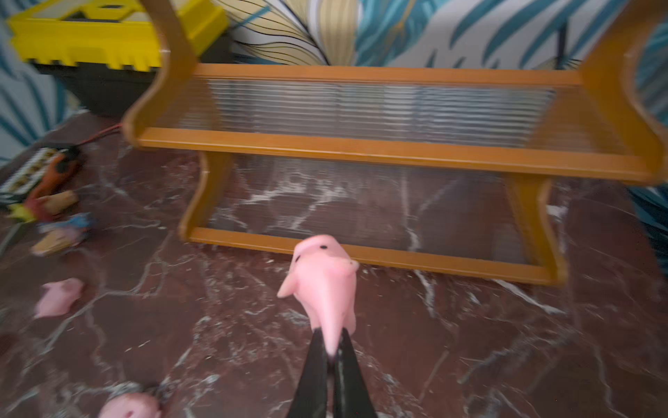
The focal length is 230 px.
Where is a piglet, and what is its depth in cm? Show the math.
Position in the image: (321, 280)
Edge pixels: (305, 309), (358, 263)
Apparent size = √((358 − 305)² + (309 − 263)²) = 70 px
Real size ≈ 2.6 cm
Distance from the camera = focal length × real size ÷ apparent size = 230 × 2.6 ÷ 70 = 8.5 cm
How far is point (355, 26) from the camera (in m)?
0.461
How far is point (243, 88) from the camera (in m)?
0.294
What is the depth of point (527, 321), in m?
0.281
